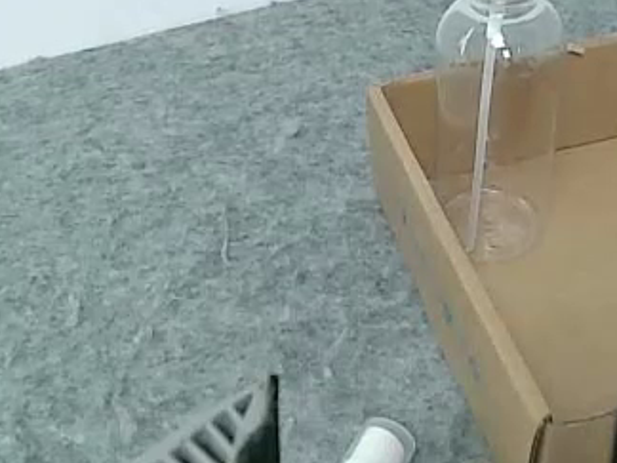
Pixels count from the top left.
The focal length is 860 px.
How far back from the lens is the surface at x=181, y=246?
35.8 centimetres
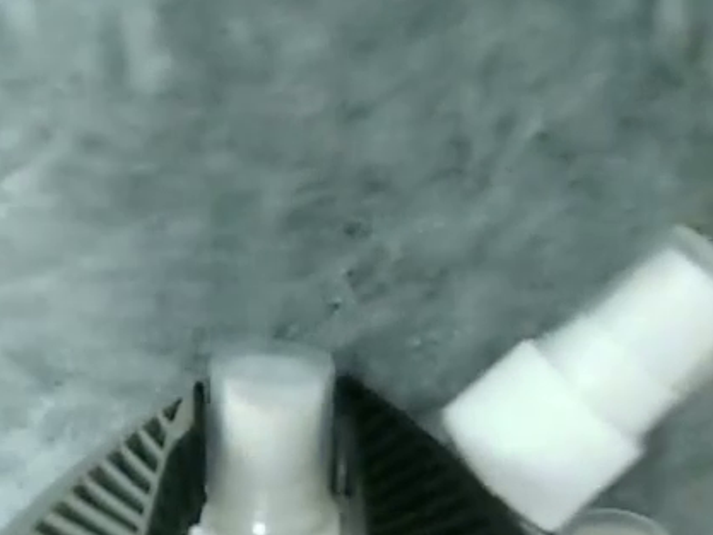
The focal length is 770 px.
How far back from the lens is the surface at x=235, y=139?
10.1 centimetres
